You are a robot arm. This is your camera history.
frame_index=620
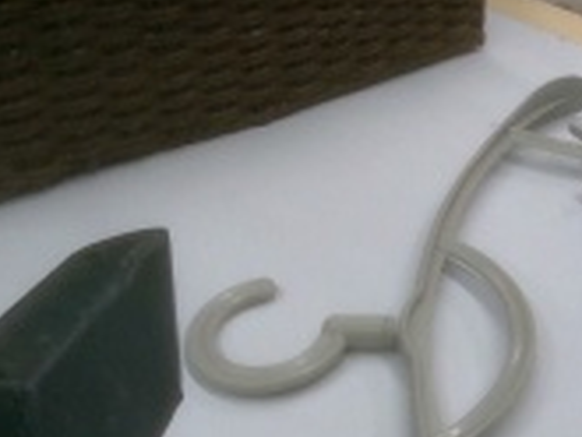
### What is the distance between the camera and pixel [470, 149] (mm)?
Approx. 419 millimeters.

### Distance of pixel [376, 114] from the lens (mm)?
Approx. 460 millimeters.

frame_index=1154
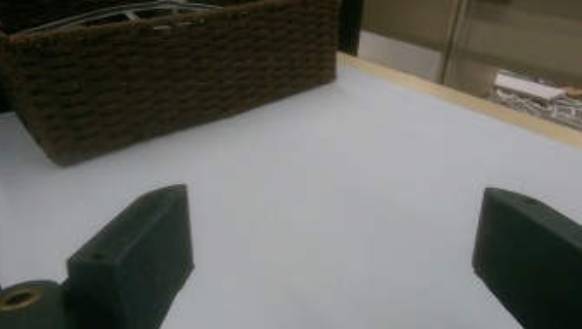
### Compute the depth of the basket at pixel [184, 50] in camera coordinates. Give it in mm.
Approx. 392 millimeters.

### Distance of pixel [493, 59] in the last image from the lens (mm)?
Approx. 1636 millimeters.

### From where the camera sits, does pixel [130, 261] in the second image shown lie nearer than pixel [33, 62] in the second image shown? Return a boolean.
True

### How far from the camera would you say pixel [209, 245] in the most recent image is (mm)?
Approx. 280 millimeters.

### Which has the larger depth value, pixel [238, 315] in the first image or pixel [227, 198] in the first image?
Pixel [227, 198] in the first image.

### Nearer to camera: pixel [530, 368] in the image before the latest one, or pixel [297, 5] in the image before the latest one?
Pixel [530, 368] in the image before the latest one.

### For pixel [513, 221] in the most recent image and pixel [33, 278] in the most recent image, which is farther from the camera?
Pixel [33, 278] in the most recent image.

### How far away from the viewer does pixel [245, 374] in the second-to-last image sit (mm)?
Approx. 287 millimeters.

